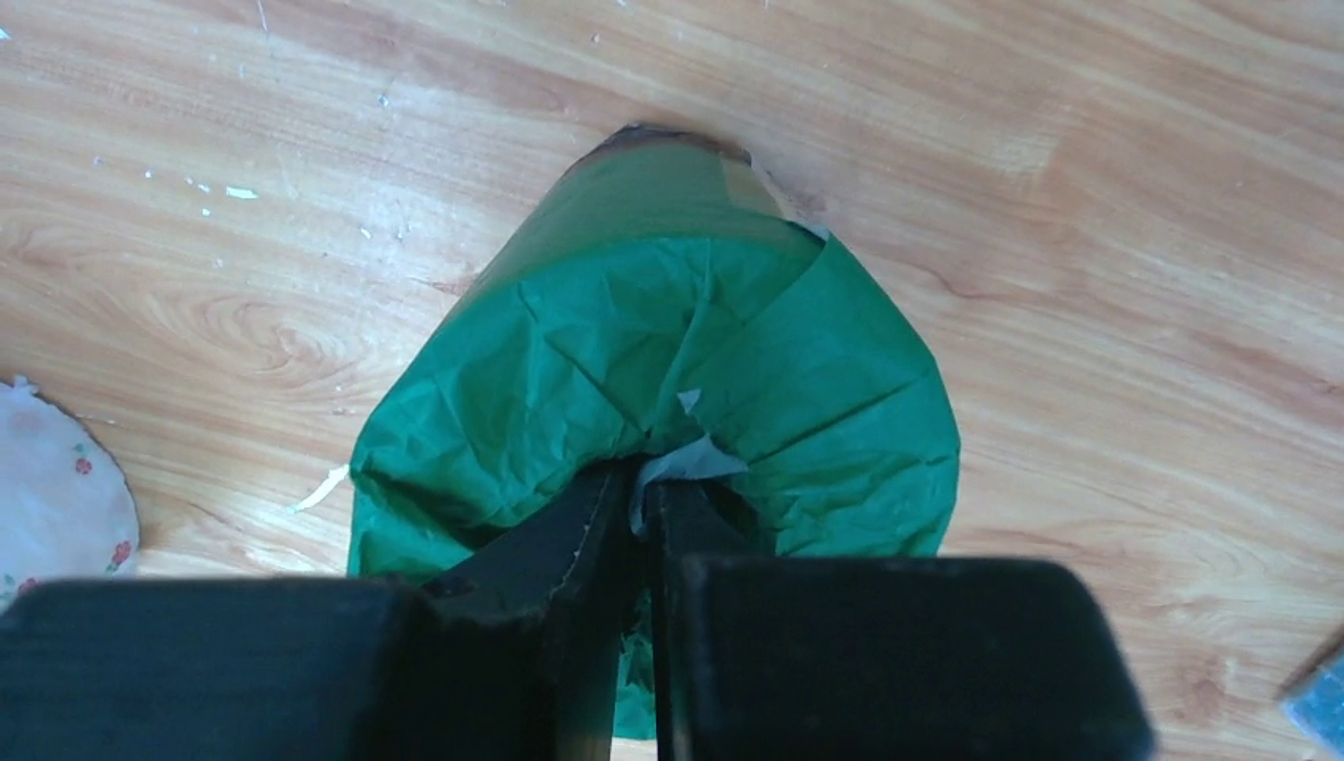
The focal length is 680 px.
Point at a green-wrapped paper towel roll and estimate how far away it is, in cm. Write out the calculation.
Pixel: (666, 333)
Edges: (415, 357), (917, 333)
Size in pixels = √((917 - 415)² + (357 - 333)²) = 503 px
Real size ≈ 8.1 cm
Distance = focal length × real size / size in pixels = 680 × 8.1 / 503 = 11.0 cm
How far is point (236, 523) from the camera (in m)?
0.253
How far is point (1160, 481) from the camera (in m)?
0.260
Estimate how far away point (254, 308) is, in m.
0.221
